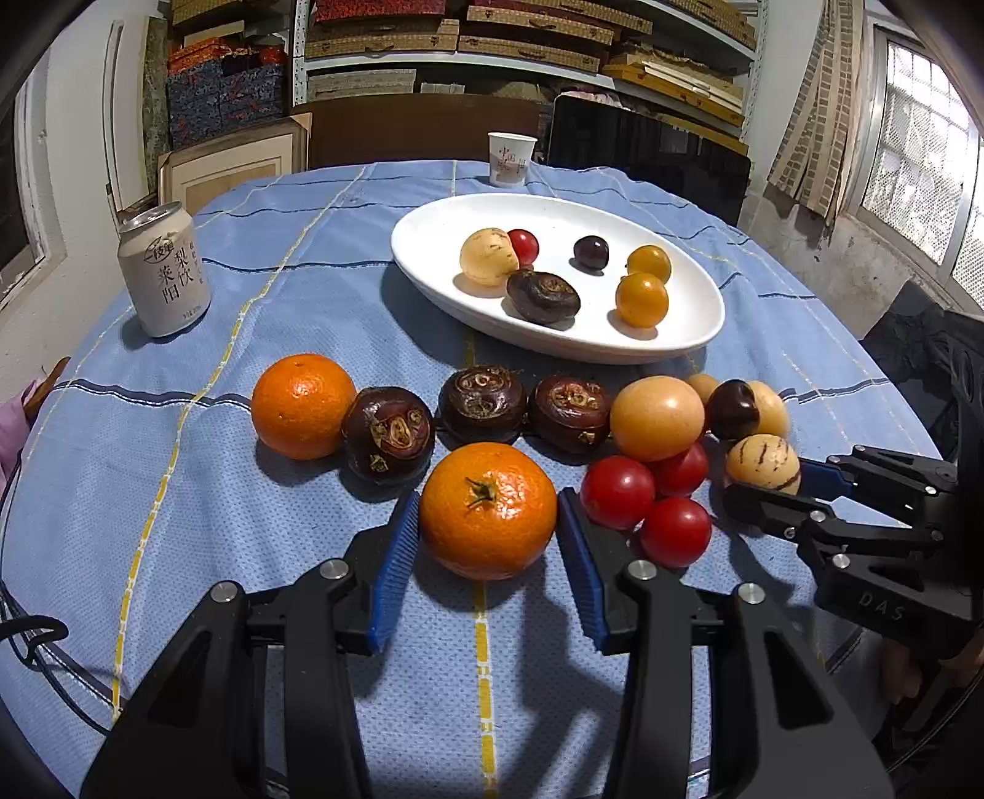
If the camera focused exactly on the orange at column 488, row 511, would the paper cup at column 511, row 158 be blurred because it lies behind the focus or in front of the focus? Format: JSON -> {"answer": "behind the focus"}
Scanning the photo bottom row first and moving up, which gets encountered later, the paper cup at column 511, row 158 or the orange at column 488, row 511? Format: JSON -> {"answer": "the paper cup"}
